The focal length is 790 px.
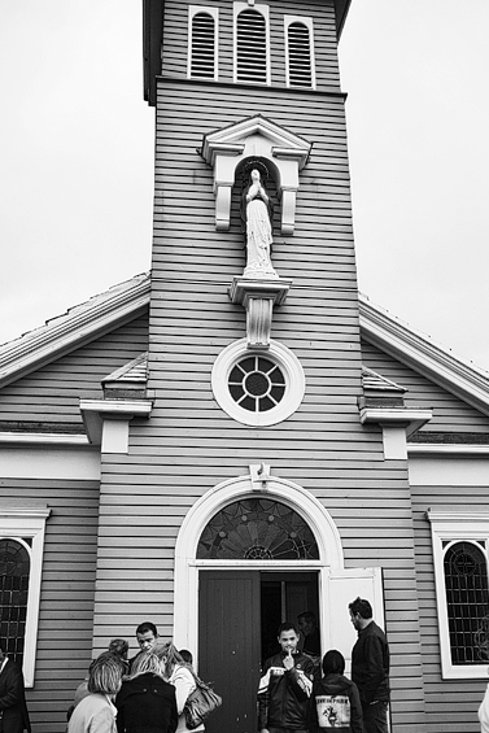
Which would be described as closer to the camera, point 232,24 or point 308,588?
point 308,588

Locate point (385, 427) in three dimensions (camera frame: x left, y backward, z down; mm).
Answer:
(-1793, -10024, 774)

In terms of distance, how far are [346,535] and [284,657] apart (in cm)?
229

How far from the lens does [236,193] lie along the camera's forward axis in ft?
36.1

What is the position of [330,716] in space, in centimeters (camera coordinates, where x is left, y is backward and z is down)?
(-76, -699, 312)

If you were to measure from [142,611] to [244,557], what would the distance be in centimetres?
136

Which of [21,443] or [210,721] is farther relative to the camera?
[21,443]

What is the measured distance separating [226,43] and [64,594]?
323 inches

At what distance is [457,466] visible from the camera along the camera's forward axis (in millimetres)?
11661

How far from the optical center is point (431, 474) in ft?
37.9

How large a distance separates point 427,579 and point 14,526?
5.75 metres

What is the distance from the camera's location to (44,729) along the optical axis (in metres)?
9.82

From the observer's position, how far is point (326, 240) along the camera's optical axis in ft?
36.2

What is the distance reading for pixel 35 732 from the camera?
978 centimetres

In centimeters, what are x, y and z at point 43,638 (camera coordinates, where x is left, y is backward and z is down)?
(259, -1018, 352)

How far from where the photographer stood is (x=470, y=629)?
1111 centimetres

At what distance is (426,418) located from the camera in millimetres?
9927

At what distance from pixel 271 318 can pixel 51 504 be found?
3912 mm

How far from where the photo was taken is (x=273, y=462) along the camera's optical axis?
973 cm

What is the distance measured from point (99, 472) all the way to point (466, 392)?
5636 millimetres
